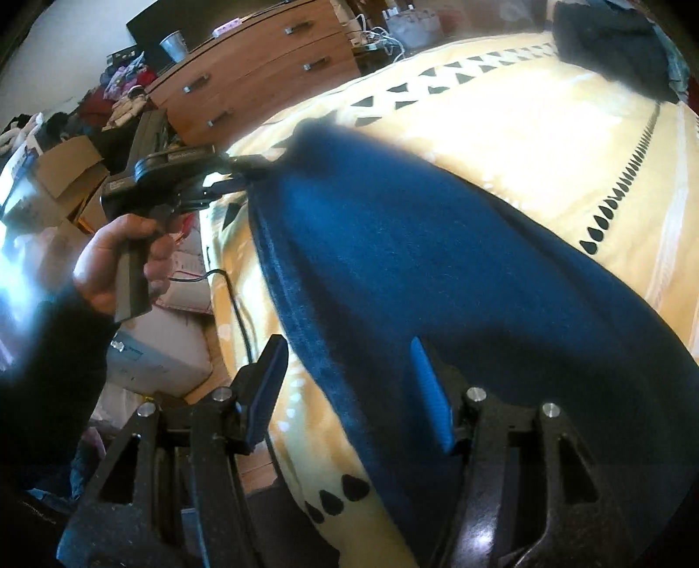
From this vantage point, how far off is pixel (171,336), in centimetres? 81.0 centimetres.
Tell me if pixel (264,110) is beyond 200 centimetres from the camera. No.
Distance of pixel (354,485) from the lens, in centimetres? 13.4 centimetres.
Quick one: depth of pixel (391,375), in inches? 6.3 inches.
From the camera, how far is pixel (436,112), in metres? 0.349 metres.
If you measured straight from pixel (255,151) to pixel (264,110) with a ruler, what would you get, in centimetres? 77.7 centimetres.
